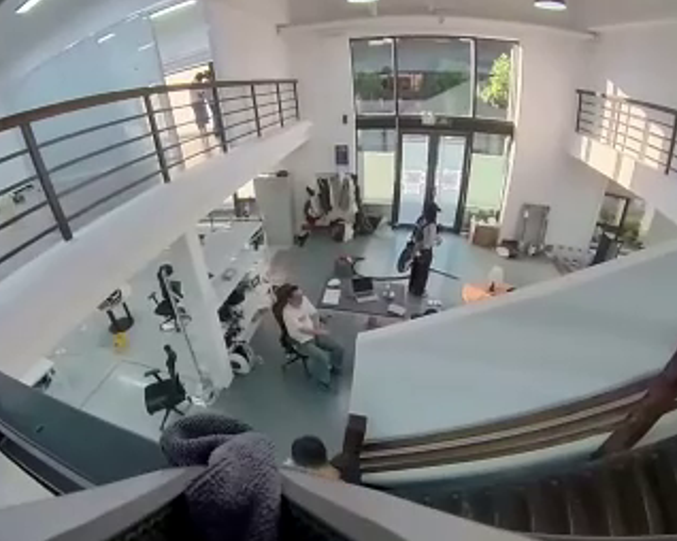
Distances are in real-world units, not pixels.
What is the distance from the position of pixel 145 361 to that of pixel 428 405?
4.358 m

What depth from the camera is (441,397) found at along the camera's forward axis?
2015mm

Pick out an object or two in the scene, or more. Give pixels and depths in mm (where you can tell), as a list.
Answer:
- handrail [41,179]: 1354 mm
- grey knitted cloth [230,520]

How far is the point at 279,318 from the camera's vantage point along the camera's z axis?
392.2 cm

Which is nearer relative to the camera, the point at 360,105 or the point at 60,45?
the point at 60,45

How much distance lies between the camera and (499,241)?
7357mm

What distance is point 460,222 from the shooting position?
7604 mm

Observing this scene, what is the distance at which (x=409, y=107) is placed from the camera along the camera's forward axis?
6574 mm

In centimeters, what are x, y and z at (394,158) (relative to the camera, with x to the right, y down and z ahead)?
(125.1, -237.8, 709.3)

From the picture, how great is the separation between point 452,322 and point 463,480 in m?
1.443

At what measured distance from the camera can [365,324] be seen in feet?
14.739

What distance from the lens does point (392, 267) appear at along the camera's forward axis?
641.6cm

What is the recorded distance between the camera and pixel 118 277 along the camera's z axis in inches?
73.03

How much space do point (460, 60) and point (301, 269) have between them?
17.024 ft

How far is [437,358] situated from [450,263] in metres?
5.051

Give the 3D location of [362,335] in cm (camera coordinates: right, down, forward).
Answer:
(15.6, 38.8, 197.0)

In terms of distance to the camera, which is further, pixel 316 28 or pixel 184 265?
pixel 316 28

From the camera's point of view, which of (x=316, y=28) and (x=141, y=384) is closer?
(x=141, y=384)
